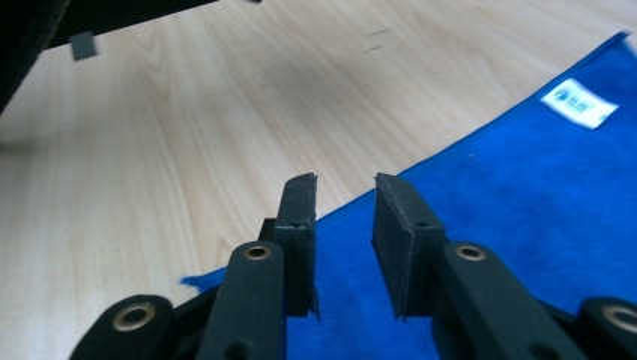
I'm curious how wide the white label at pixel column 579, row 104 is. approximately 2.2 cm
